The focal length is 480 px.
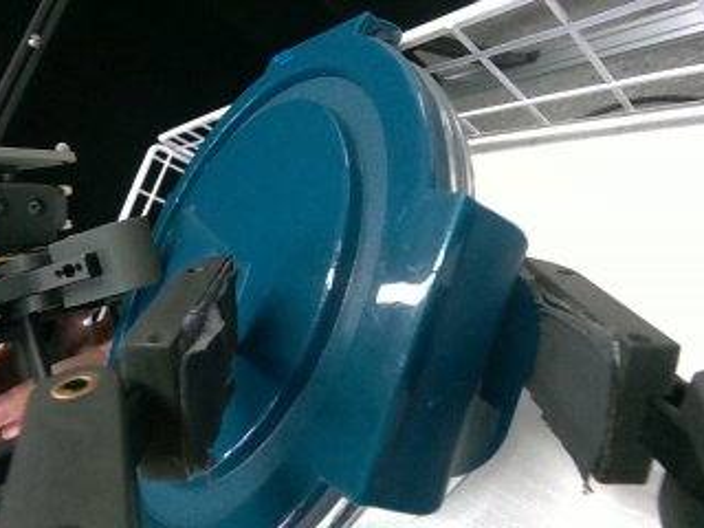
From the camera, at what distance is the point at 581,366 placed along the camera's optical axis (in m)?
0.075

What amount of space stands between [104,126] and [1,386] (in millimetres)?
994

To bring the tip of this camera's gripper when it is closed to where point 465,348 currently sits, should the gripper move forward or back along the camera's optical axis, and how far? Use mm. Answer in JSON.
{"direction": "back", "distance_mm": 40}

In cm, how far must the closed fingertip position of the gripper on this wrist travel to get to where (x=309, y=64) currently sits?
8.1

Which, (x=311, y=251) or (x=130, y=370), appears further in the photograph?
(x=311, y=251)

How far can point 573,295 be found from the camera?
80mm

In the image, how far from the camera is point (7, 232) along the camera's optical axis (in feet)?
0.714

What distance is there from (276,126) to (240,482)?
0.112 meters

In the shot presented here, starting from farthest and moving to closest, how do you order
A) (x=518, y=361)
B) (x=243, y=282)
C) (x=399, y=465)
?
(x=243, y=282)
(x=518, y=361)
(x=399, y=465)

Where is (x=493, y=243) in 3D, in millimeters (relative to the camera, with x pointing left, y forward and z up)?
(-21, 73, 3)

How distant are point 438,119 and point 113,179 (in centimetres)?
114.8

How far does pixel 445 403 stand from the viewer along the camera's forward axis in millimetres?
71

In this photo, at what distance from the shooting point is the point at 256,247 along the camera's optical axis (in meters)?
0.130

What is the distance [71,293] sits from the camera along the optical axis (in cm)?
16.6

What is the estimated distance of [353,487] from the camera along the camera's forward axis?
65mm

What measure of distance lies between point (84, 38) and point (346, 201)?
1.170 metres

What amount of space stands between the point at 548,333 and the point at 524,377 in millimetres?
11

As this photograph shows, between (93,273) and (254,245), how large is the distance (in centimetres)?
6.6

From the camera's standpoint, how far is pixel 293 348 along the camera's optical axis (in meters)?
0.091

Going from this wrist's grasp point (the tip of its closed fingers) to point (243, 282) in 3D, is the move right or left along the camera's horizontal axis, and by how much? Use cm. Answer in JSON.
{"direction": "left", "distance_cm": 3.4}

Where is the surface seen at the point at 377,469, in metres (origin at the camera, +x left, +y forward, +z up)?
(-0.003, 0.065, -0.028)

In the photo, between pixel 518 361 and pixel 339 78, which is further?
pixel 339 78

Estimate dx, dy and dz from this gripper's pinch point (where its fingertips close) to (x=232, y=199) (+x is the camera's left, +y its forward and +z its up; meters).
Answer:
(0.046, 0.053, 0.029)

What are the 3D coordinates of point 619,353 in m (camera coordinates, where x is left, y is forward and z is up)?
(-0.037, 0.068, -0.013)

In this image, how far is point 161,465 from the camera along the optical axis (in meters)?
0.073

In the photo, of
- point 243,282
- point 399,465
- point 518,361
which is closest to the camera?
point 399,465

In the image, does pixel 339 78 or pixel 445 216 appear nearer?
pixel 445 216
